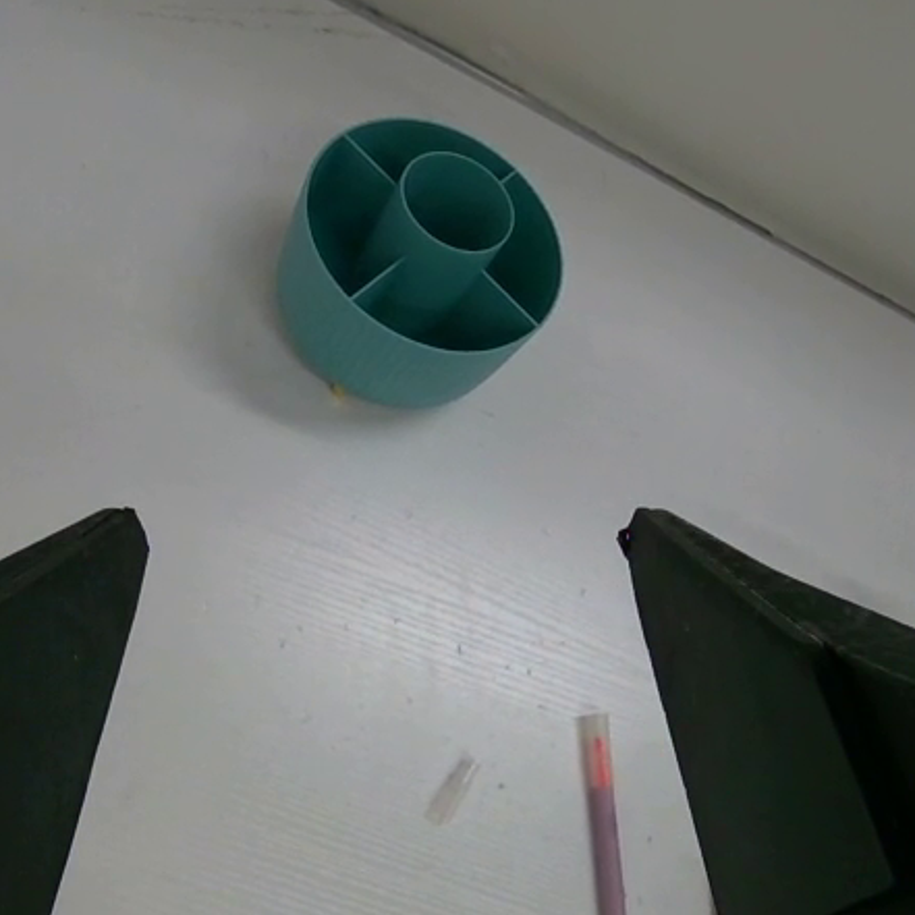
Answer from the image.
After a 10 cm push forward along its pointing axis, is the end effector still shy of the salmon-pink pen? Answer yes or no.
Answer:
no
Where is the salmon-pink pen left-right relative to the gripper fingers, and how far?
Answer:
right by 10.5 cm
